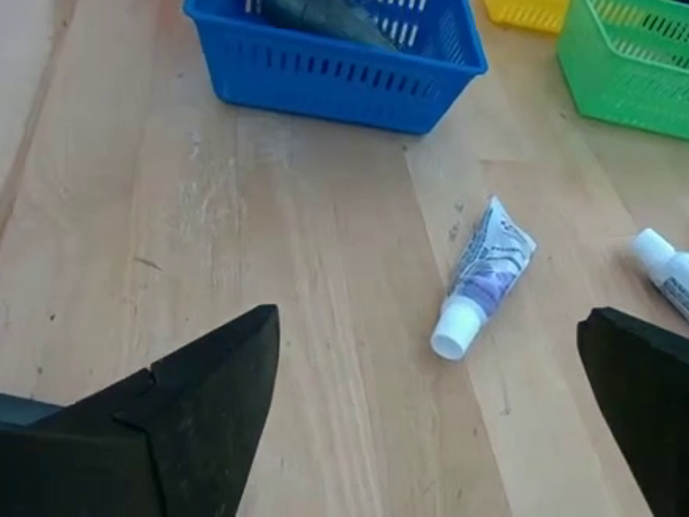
Determine if the end effector, advanced 17 centimetres along its pointing direction, would still be short of the white tube seen at (483,273). Reply YES or NO. NO
Could you tell me how far to the left or right the white tube seen at (483,273) is from the fingers? 3.7 centimetres right
